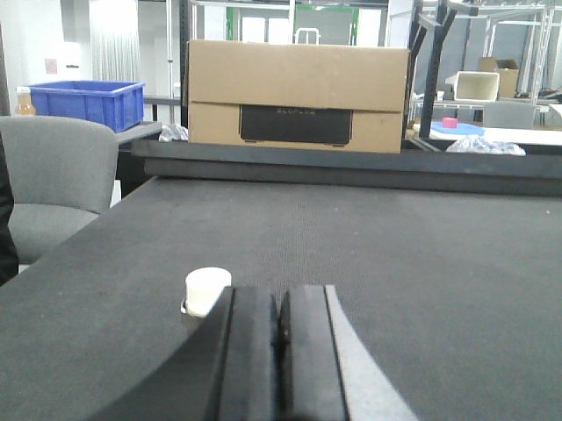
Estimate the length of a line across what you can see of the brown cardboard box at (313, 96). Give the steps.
Real size ≈ 46.5 cm
Edges: (187, 91), (403, 100)
Apparent size = √((403 - 187)² + (100 - 91)²) = 216 px
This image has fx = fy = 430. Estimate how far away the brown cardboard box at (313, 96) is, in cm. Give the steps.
Depth = focal length · real size / apparent size = 430 · 46.5 / 216 = 92.6 cm
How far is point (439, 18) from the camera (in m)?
1.503
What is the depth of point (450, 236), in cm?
67.0
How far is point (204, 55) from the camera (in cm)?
89.3
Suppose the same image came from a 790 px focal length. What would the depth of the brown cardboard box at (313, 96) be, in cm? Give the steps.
Depth = focal length · real size / apparent size = 790 · 46.5 / 216 = 170.1 cm
